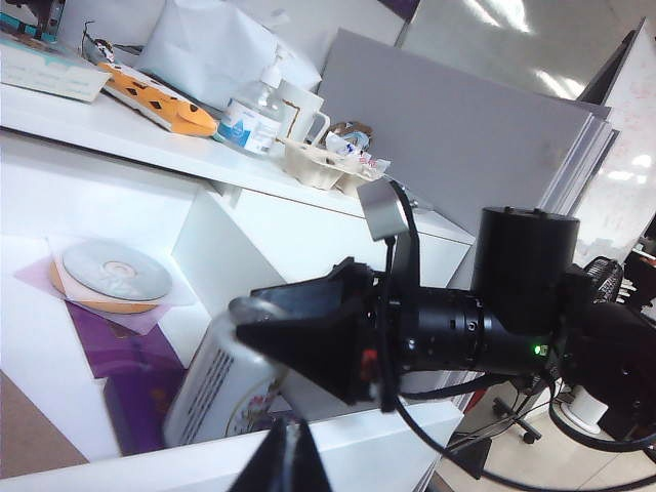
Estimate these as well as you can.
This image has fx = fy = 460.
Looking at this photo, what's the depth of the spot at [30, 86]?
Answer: Around 19.1 in.
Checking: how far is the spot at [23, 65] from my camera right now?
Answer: The spot at [23, 65] sits about 18.4 in away.
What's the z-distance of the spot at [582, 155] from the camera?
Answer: Its depth is about 33.7 in.
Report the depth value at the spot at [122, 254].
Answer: Depth: 21.9 in.
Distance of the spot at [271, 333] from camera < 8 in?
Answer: Nope
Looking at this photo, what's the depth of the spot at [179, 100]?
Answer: About 23.0 in from the camera.
